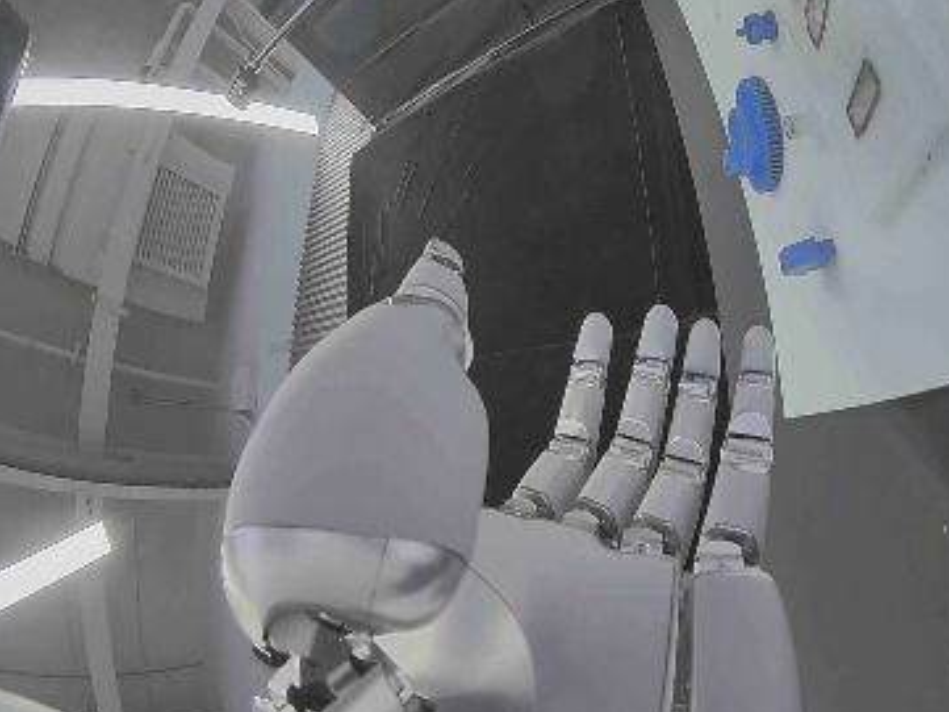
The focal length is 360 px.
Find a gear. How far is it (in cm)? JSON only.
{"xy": [753, 137], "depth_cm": 16.8}
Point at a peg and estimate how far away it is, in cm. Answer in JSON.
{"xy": [805, 258], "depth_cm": 11.8}
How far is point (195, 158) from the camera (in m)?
1.876
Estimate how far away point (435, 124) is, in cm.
141.1
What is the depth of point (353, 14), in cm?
118.5
